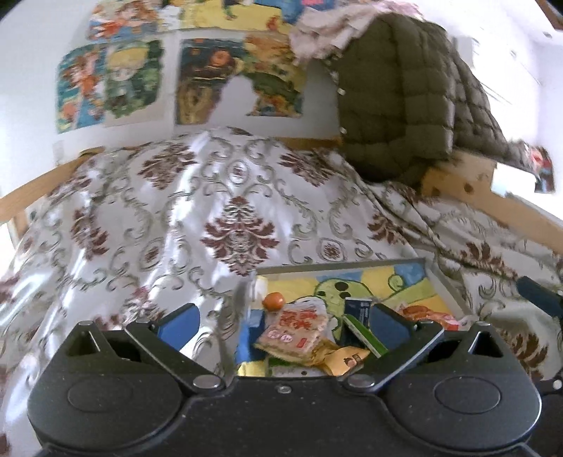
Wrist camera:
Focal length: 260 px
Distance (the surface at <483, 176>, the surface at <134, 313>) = 824 millimeters.
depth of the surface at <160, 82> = 821 millimeters.
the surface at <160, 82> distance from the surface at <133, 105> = 146 millimeters.
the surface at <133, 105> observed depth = 828 millimeters.
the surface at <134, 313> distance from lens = 354 millimeters.
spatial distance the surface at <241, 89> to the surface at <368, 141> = 559 millimeters.
